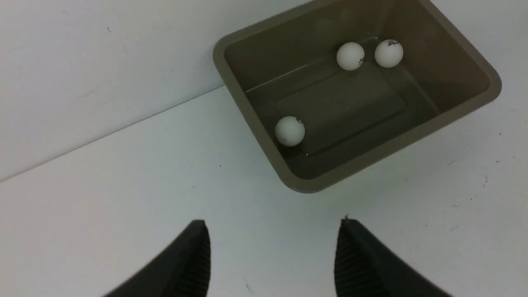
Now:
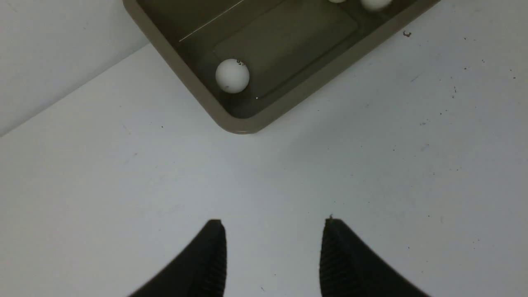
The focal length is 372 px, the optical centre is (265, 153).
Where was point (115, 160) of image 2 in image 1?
[174, 189]
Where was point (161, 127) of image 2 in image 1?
[219, 165]
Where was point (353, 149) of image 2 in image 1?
[388, 218]
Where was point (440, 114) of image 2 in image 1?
[470, 200]
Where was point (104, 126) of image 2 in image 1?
[169, 156]
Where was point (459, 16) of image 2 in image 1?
[497, 113]
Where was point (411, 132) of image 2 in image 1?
[442, 212]
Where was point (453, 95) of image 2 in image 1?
[484, 185]
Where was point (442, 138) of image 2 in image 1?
[469, 223]
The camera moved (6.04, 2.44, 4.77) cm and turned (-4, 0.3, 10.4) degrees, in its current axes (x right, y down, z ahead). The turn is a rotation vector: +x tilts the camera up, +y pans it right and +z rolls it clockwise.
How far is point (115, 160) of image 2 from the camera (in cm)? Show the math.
Same point in image 1: (174, 189)
Lens distortion: small
Without the rotation = (174, 189) rotated by (4, -0.3, -10.4) degrees = (178, 179)
Disparity in x = 178 - 115 = 63 px
Pixels from centre = 178 - 265 = -87 px
Depth = (focal length × move right - pixels from centre × move ahead) / disparity = (372 × 6.04 - (-87) × 4.77) / 63 = (2246.88 - (-414.99)) / 63 = 2661.87 / 63 = 42.3 cm
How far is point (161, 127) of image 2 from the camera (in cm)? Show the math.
Same point in image 1: (219, 165)
Lens distortion: small
Without the rotation = (219, 165) rotated by (4, -0.3, -10.4) degrees = (218, 147)
Disparity in x = 218 - 161 = 57 px
Pixels from centre = 218 - 265 = -47 px
Depth = (focal length × move right - pixels from centre × move ahead) / disparity = (372 × 6.04 - (-47) × 4.77) / 57 = (2246.88 - (-224.19)) / 57 = 2471.07 / 57 = 43.4 cm
